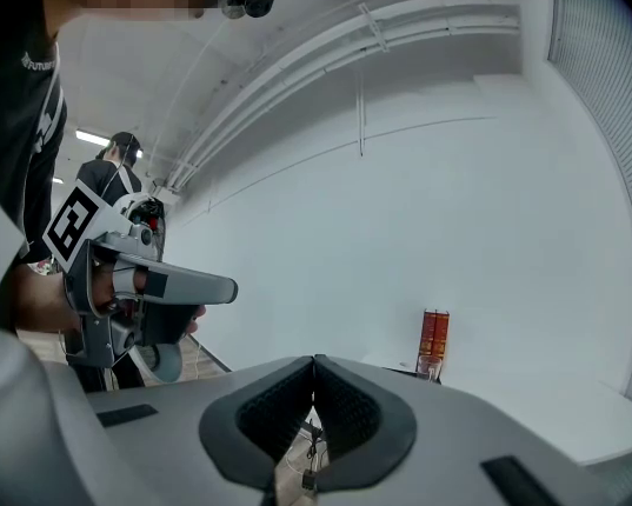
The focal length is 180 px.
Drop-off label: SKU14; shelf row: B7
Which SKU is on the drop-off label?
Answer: SKU14
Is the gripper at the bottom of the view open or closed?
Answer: Closed, with the tips together
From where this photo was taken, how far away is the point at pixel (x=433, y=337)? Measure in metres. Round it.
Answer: 0.59
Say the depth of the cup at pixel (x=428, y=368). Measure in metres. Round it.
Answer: 0.49
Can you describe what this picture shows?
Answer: A gripper's dark jaws point into a white-walled room, with a person at the left holding another grey gripper device that has a black-and-white marker, someone in a dark cap behind them, and a red-orange object on a white surface to the right.
